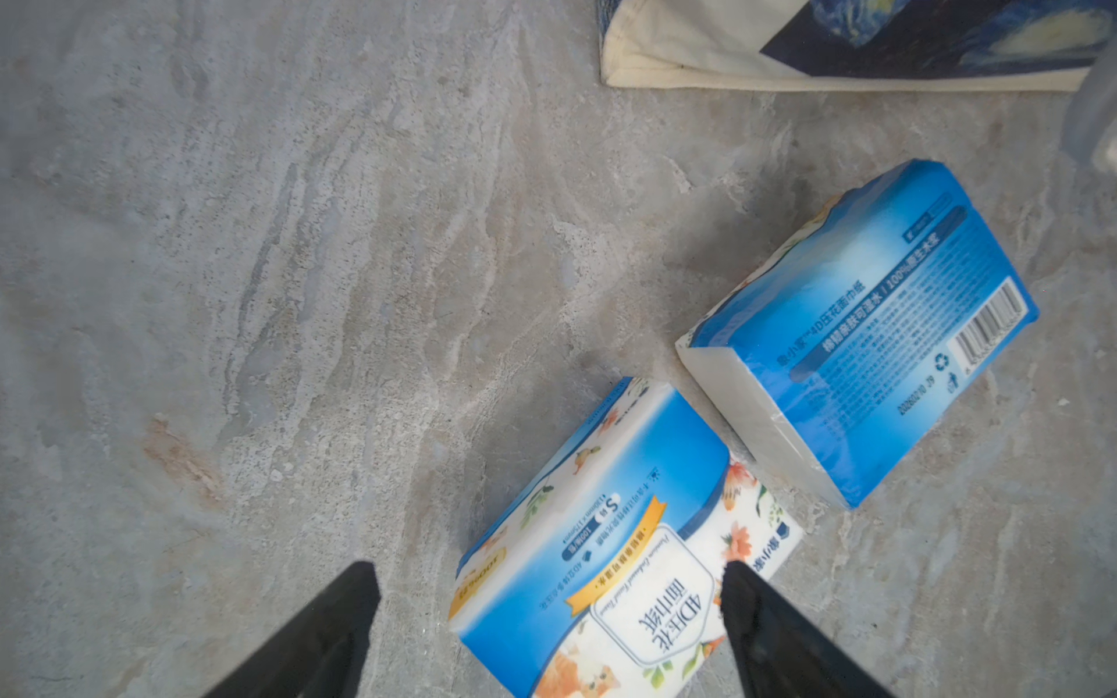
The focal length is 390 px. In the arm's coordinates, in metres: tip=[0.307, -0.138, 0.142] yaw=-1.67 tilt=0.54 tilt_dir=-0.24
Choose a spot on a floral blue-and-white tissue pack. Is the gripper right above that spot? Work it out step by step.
Floral blue-and-white tissue pack: pixel (839, 350)
Spot straight below the gripper: (532, 471)
Gap right in the image ≈ 0.132 m
Gap up in the image ≈ 0.057 m
Image right, in the arm's axes = (cos(yaw), sin(yaw)) = (cos(-1.67), sin(-1.67)) = (-0.099, -0.995)
Image up, in the arm's axes = (-sin(yaw), cos(yaw)) = (0.995, -0.099)
Move = gap right · image right + gap up · image up = 0.132 · (-0.099, -0.995) + 0.057 · (0.995, -0.099) = (0.044, -0.137) m
Target = tip + move = (0.307, -0.138) + (0.044, -0.137) = (0.351, -0.275) m
Distance to move = √(0.044² + (-0.137)²) = 0.144 m
Lined up (within 0.02 m)? 0.144 ≥ 0.02, so no
